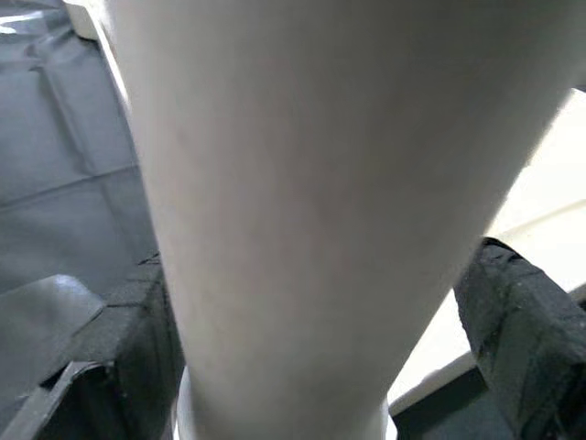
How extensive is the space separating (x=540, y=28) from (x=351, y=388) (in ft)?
0.209

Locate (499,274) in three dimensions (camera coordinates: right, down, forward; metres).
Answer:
(0.043, 0.012, 0.076)

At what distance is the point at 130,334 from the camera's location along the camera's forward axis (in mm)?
63

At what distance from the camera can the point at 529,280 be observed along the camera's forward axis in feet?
0.240

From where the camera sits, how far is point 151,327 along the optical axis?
0.069m

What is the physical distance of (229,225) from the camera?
2.00 inches

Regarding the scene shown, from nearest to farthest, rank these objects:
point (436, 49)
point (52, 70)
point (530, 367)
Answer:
point (436, 49) → point (530, 367) → point (52, 70)

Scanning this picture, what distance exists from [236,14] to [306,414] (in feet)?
0.209

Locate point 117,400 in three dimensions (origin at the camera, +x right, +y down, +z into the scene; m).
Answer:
(-0.029, 0.031, 0.061)

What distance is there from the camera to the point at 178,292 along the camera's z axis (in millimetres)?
61

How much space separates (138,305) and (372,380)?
0.045 meters

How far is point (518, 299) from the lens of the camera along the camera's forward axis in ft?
0.231

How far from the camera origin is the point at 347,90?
44 millimetres

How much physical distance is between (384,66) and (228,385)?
0.055 meters

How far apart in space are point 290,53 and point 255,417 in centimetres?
6.0

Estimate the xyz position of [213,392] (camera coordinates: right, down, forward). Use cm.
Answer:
(-1.4, 3.2, 6.7)

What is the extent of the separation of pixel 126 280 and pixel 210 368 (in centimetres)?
2.6

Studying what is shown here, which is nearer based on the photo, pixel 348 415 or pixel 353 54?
pixel 353 54

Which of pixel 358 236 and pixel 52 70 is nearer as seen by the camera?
pixel 358 236

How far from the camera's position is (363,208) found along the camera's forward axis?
47 millimetres

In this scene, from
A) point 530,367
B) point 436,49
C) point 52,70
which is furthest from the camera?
point 52,70

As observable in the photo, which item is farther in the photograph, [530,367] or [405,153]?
[530,367]

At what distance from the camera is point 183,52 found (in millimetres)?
44
